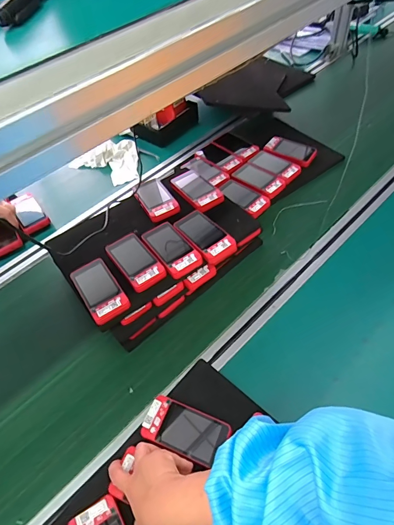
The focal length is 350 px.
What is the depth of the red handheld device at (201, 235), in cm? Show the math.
Edge pixels: (188, 214), (228, 258)
True size ≈ 11.0 cm
Size in pixels = √((228 - 188)² + (258 - 214)²) = 59 px
Distance from the camera = focal length · true size / size in pixels = 350 · 11.0 / 59 = 65.3 cm
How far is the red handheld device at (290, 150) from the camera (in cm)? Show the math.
Edge pixels: (269, 140), (313, 159)
True size ≈ 12.1 cm
Size in pixels = √((313 - 269)² + (159 - 140)²) = 48 px
Distance from the camera = focal length · true size / size in pixels = 350 · 12.1 / 48 = 88.2 cm
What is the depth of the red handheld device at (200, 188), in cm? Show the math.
Edge pixels: (179, 174), (215, 206)
True size ≈ 10.0 cm
Size in pixels = √((215 - 179)² + (206 - 174)²) = 48 px
Distance from the camera = focal length · true size / size in pixels = 350 · 10.0 / 48 = 72.9 cm
